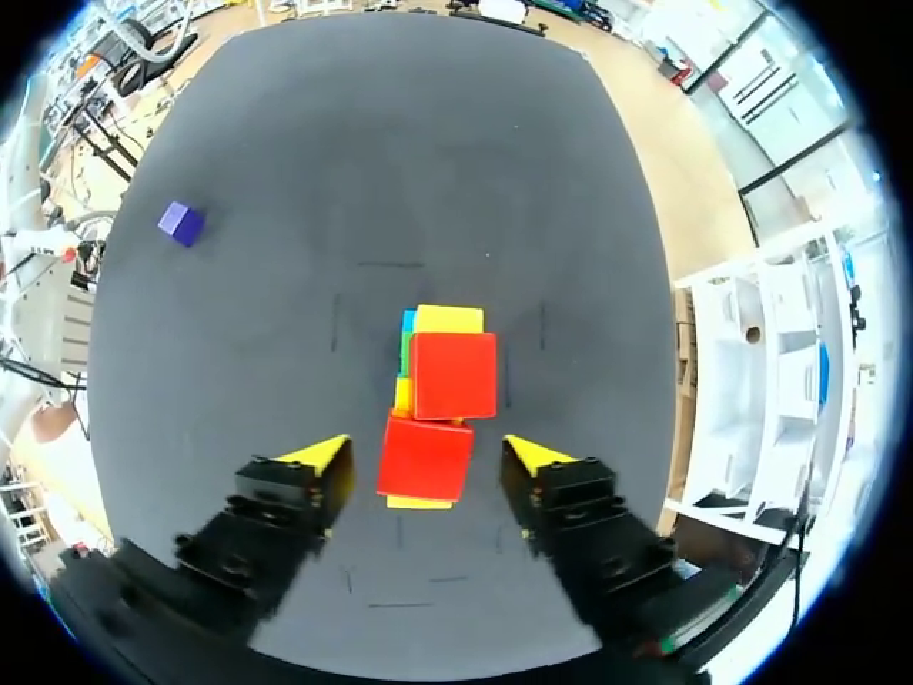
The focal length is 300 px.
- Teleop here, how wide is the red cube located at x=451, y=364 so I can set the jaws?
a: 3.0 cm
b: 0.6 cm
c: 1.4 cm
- a
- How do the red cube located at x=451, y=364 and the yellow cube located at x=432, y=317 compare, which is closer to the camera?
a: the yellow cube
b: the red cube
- b
